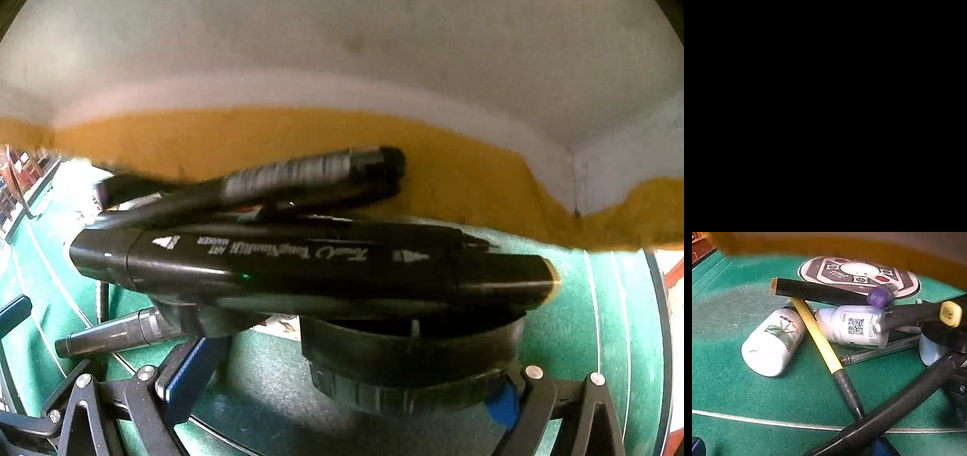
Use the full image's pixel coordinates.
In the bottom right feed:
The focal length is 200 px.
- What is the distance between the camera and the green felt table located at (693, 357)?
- 16.9 centimetres
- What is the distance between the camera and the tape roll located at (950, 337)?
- 12.0 centimetres
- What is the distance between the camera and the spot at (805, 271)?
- 30.8 centimetres
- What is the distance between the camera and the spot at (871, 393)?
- 14.3 centimetres
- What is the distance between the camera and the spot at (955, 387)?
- 12.3 centimetres
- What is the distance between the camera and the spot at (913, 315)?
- 12.1 centimetres
